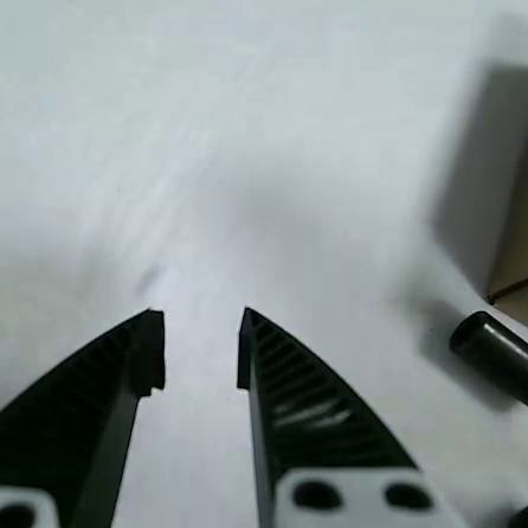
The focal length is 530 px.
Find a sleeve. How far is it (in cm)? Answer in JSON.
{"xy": [508, 359], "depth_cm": 18.4}
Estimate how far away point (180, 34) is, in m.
0.23
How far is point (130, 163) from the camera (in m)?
0.20
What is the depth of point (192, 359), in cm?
17.4
